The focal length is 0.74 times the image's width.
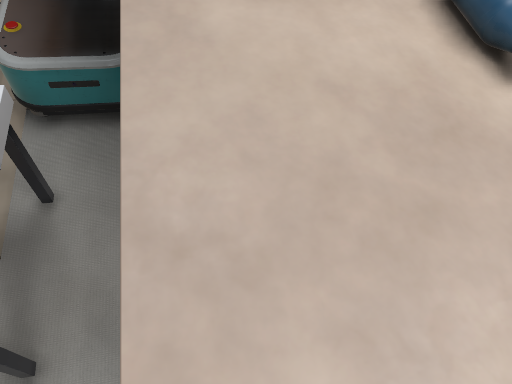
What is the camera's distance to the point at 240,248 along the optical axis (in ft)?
1.04

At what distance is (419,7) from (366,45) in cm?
14.0

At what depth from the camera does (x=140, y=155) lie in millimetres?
356

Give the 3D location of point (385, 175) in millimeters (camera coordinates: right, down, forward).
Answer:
(128, -16, 377)

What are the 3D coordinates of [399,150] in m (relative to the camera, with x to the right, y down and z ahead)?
(0.150, -0.043, 0.397)

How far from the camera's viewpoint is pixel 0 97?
2.528 ft

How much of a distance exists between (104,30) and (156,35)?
2.749 ft

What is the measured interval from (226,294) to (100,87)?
104.5 cm

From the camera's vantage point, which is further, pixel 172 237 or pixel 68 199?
pixel 68 199

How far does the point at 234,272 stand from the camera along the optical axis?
0.31m

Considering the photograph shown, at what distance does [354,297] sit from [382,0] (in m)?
0.45

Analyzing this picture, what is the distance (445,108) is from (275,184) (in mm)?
236

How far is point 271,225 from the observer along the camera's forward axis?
13.09 inches

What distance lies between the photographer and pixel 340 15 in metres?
0.52

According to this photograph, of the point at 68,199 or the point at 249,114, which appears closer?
the point at 249,114

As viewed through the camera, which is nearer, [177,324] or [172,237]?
[177,324]

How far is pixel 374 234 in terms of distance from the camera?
0.34 metres

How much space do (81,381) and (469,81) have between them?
0.96 metres

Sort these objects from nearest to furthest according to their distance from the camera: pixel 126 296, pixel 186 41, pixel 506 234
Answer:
pixel 126 296, pixel 506 234, pixel 186 41

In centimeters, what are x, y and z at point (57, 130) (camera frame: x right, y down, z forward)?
(-64.5, -20.0, 123.6)

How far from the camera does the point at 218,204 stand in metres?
0.34

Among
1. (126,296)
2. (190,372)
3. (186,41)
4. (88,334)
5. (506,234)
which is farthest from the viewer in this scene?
(88,334)

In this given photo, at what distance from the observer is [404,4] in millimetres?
552
